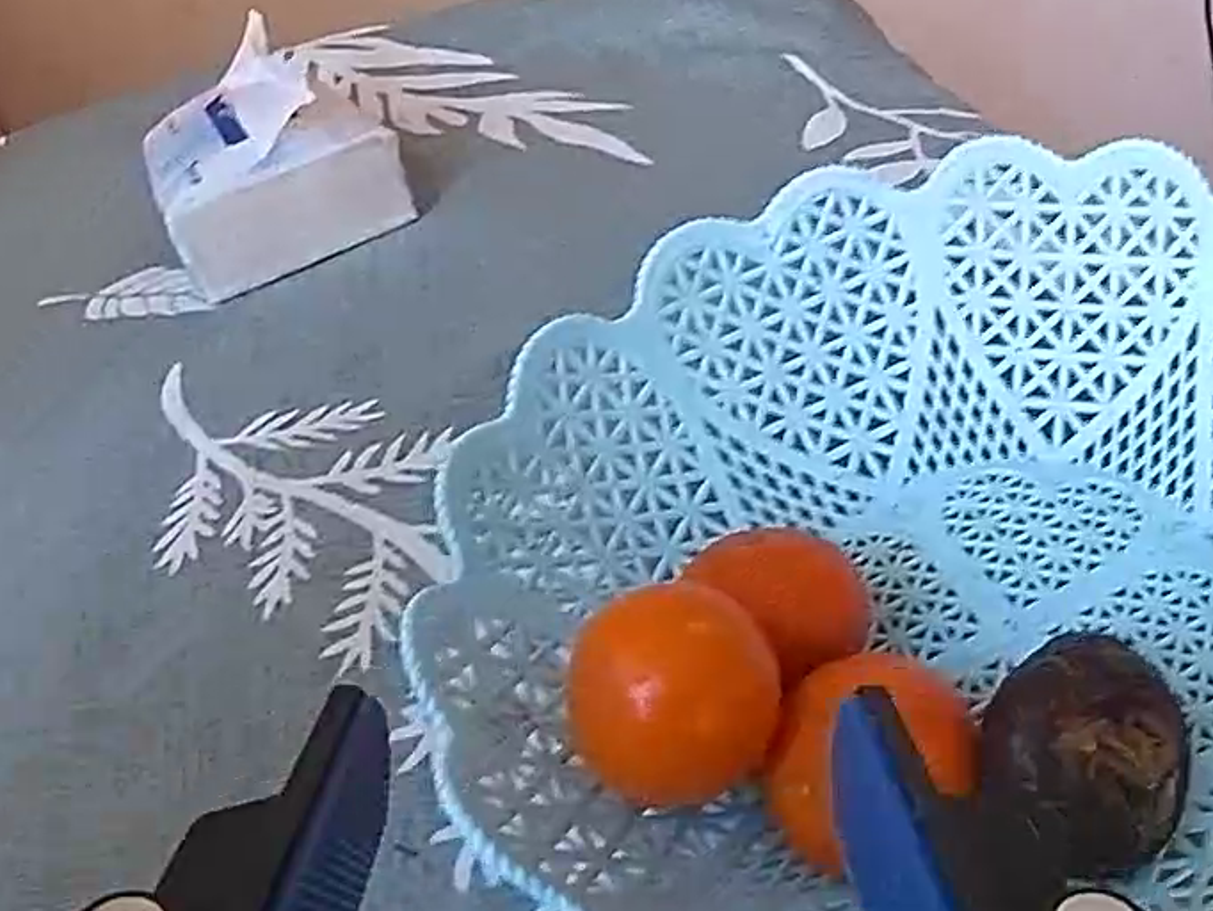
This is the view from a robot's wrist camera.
If the photo were rotated 90 degrees clockwise, would the orange at pixel (676, 675) appear below or above the dark fruit at pixel (1080, 739)? above
If the orange at pixel (676, 675) were nudged slightly to the left from the camera's view, would the orange at pixel (676, 675) and the dark fruit at pixel (1080, 739) end up further apart or closer together? further apart
Swinging the camera to the right, is the basket at pixel (1060, 394) lost from view later or earlier than the middle of the current shot? later
